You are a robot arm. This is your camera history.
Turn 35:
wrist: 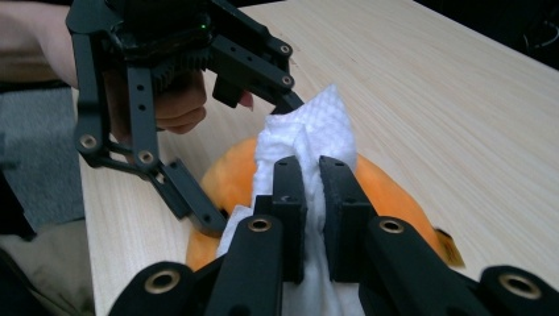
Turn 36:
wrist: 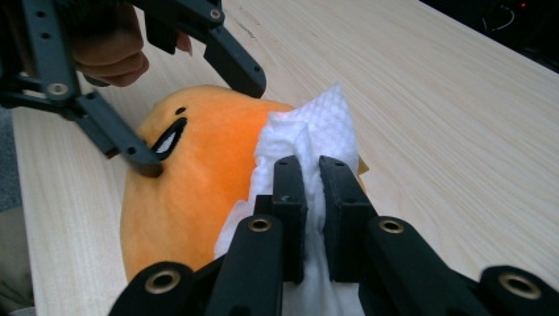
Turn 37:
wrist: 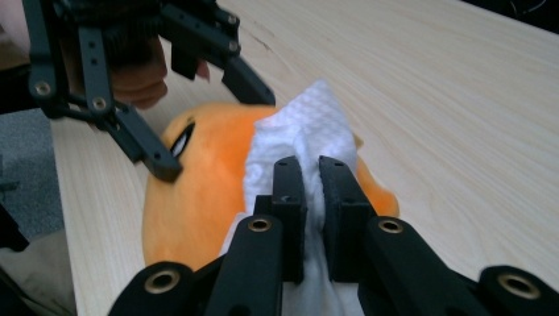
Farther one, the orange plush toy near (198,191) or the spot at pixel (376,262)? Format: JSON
{"value": "orange plush toy near (198,191)"}
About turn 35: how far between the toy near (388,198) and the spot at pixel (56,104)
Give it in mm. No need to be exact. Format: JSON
{"value_mm": 1621}
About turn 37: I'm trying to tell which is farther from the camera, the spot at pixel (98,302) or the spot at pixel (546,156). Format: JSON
{"value": "spot at pixel (546,156)"}
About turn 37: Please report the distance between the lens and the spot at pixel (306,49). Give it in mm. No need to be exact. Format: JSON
{"value_mm": 374}
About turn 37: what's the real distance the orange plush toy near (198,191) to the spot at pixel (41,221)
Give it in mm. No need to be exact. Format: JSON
{"value_mm": 1191}
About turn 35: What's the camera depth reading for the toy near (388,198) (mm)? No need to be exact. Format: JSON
{"value_mm": 117}
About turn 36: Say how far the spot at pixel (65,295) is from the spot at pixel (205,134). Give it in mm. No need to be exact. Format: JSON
{"value_mm": 141}
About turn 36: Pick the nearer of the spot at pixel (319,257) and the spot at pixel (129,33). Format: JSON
{"value": "spot at pixel (319,257)"}
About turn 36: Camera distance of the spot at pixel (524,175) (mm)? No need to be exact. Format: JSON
{"value_mm": 262}
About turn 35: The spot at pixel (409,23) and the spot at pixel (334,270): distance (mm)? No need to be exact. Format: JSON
{"value_mm": 532}
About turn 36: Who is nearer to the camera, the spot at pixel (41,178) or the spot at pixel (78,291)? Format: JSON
{"value": "spot at pixel (78,291)"}
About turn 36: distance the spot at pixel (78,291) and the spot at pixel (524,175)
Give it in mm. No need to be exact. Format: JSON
{"value_mm": 363}
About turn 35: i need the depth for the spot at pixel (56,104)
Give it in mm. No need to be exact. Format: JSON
{"value_mm": 1307}
